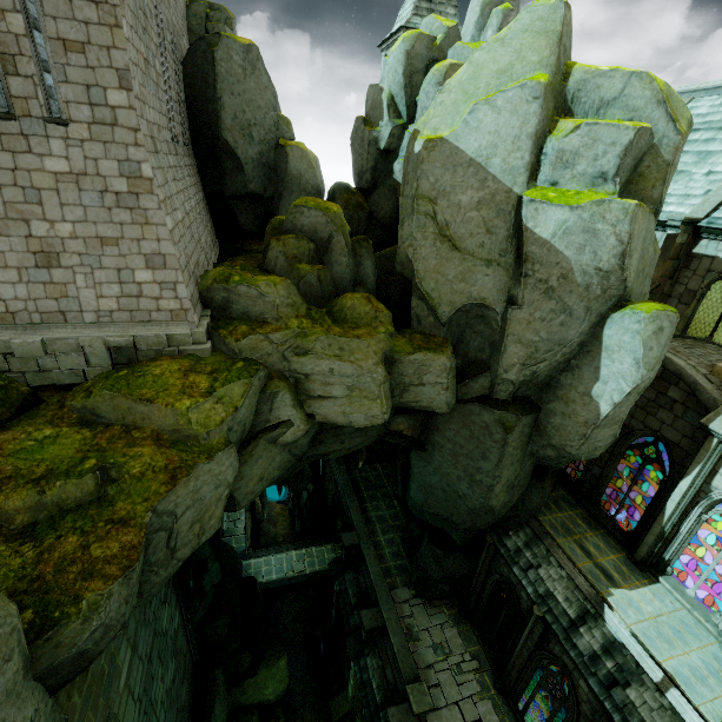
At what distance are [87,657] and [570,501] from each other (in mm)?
17736

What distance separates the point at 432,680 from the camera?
16.6 meters

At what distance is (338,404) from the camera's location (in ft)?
37.2

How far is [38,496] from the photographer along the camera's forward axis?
6559 mm

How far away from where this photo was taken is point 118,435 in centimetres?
810

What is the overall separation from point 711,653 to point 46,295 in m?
21.5

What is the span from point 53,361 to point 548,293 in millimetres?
13335

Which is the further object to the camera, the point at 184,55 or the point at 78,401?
the point at 184,55

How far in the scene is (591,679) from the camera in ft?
39.7

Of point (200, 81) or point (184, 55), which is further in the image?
point (184, 55)

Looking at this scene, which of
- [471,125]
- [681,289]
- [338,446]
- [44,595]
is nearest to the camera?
[44,595]

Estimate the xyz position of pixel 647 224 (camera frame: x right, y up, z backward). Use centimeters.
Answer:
(772, 368, -1035)

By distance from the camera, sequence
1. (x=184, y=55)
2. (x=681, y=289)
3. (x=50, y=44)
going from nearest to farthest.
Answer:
(x=50, y=44) → (x=681, y=289) → (x=184, y=55)

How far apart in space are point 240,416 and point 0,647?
5.74m

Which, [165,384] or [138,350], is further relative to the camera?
[138,350]

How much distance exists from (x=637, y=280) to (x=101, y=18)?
48.0ft

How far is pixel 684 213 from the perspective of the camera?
1582 cm

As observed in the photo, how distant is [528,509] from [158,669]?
1425 centimetres

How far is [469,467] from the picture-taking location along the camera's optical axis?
13.5 meters

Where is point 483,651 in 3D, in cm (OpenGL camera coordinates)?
(579, -1380, -1774)

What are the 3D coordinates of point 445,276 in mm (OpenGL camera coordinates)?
(2689, 2686, -12084)

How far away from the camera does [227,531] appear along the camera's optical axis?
30305 mm

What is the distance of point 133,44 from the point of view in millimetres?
8643
